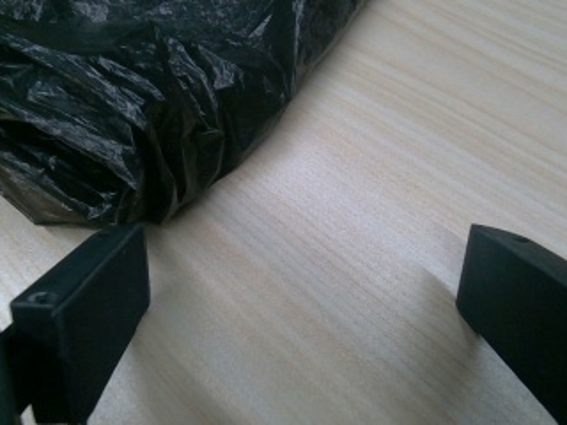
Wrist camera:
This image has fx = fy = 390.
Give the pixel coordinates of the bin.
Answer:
This photo doesn't show any bin.
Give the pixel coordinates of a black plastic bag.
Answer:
(94, 114)
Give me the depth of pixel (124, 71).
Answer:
The depth is 8.7 centimetres.
